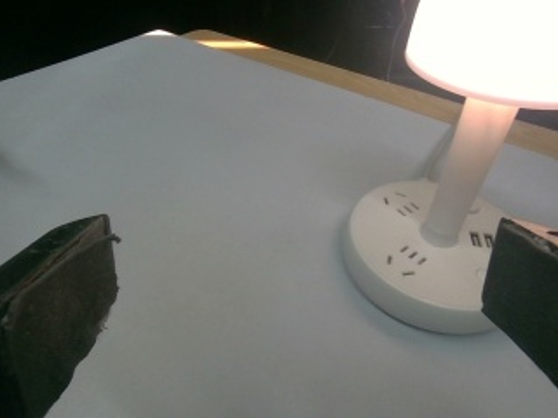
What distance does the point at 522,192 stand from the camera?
1.098ft

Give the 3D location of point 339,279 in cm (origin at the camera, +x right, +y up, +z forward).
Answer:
(4.0, -4.8, 26.0)

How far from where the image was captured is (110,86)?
0.47 meters

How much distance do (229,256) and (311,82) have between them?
0.30 meters

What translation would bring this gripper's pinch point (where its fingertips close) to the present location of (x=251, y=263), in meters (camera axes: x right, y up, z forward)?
(-0.022, -0.032, 0.155)

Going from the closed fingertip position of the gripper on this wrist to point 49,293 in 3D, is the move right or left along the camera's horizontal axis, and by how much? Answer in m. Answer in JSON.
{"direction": "left", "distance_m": 0.042}

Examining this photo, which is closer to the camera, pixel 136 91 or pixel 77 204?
pixel 77 204

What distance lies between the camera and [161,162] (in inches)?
13.95

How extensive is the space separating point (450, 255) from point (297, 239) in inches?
4.08

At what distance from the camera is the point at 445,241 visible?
0.791 ft

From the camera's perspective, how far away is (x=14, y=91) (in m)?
0.46

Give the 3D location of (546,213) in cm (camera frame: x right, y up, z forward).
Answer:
(21.5, -0.3, 31.5)

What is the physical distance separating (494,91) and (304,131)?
258 millimetres

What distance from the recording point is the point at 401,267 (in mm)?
232

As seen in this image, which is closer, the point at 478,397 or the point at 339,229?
the point at 478,397

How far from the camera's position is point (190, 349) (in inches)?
8.61

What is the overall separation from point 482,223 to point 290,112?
0.790 feet

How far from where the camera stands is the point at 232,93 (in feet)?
1.52

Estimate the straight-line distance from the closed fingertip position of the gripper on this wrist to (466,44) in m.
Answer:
0.11

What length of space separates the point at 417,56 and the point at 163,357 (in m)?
0.20

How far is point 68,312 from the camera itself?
0.07 metres

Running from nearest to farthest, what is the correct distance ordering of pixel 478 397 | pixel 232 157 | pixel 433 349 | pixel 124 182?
pixel 478 397 → pixel 433 349 → pixel 124 182 → pixel 232 157

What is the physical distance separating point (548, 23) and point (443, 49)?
34 mm

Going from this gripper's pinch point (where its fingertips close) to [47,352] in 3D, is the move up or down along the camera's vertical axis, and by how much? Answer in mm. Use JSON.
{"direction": "down", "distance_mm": 18}

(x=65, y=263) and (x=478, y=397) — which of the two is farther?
(x=478, y=397)

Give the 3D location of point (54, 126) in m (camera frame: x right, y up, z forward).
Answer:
(-0.245, 0.091, 0.400)

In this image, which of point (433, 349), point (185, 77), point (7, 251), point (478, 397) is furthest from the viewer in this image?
point (185, 77)
